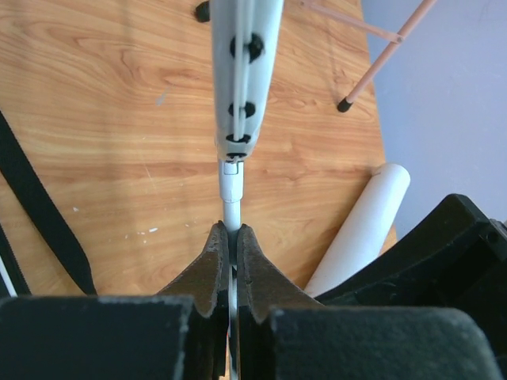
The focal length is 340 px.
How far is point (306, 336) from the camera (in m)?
0.032
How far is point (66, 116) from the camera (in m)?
0.263
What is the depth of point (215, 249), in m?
0.115
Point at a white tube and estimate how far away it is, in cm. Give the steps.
Position in the image: (353, 251)
Edge pixels: (344, 223), (382, 246)
Apparent span = sqrt((382 - 344)^2 + (246 - 223)^2) = 44 px
Physical span ≈ 6.4 cm
Depth = focal length * physical span / apparent span = 340 * 6.4 / 44 = 49.5 cm
